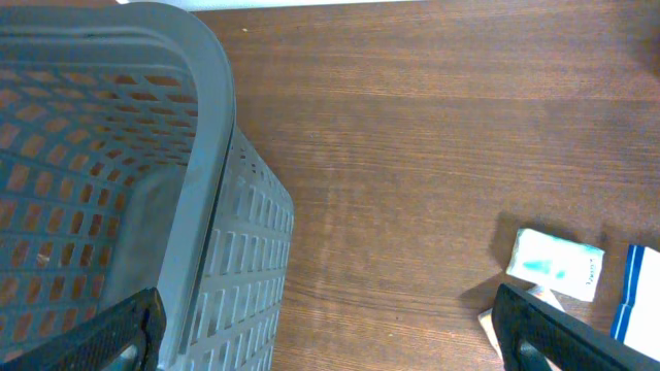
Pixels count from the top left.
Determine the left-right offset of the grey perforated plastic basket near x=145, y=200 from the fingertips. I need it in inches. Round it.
10 inches to the left.
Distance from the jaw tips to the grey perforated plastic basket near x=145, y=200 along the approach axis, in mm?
Approximately 326 millimeters.
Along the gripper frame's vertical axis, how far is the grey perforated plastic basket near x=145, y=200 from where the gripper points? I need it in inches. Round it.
6 inches down.
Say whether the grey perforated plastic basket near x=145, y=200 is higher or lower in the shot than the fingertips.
Higher.
